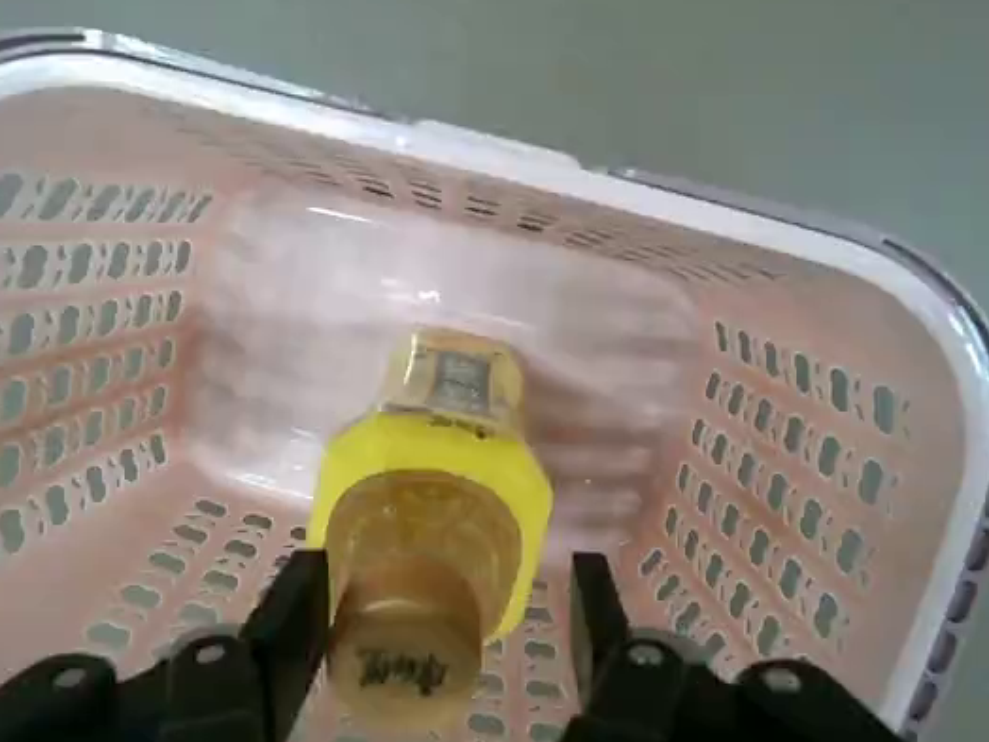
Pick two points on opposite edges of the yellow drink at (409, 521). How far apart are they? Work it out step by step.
Actual size ≈ 5.8 cm
Edge pixels: (313, 498), (538, 553)
Apparent size = √((538 − 313)² + (553 − 498)²) = 232 px
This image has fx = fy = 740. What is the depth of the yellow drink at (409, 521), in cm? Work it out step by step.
Distance from the camera = focal length × actual size ÷ apparent size = 740 × 5.8 ÷ 232 = 18.5 cm
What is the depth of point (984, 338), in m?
0.18
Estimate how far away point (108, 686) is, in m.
0.10
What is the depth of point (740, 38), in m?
0.33
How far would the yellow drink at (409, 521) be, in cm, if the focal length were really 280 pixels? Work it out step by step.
Distance from the camera = focal length × actual size ÷ apparent size = 280 × 5.8 ÷ 232 = 7.0 cm
